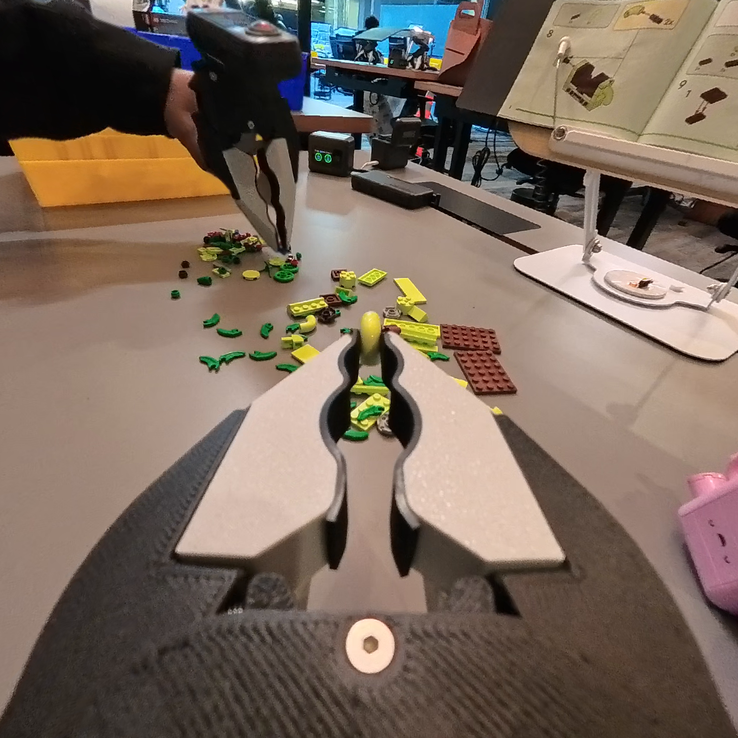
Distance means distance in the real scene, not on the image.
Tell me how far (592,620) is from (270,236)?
40.6 cm

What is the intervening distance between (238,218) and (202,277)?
178mm

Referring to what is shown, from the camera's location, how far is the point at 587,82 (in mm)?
350

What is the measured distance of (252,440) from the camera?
0.09 m

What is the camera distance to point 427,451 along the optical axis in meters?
0.08

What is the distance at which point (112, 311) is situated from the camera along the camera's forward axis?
12.56 inches

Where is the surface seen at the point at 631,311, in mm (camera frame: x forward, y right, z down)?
(397, 263, -58)

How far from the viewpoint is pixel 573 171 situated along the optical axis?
6.080 feet

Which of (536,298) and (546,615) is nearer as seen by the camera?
(546,615)

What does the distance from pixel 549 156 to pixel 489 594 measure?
42.6cm

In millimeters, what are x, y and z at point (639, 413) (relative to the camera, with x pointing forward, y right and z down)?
(281, 192, 32)

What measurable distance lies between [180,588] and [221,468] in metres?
0.02

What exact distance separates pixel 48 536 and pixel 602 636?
0.709 ft

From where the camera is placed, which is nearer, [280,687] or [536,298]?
[280,687]

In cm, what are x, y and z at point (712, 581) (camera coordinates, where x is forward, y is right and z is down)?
(17.5, 15.3, 9.5)

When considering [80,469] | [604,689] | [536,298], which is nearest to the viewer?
[604,689]

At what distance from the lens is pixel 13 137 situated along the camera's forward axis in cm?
32.8

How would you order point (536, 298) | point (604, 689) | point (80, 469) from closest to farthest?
point (604, 689) < point (80, 469) < point (536, 298)

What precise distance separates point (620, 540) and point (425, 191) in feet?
2.07

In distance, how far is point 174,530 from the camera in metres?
0.07

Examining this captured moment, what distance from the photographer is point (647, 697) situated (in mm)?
49

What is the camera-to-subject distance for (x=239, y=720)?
44 mm
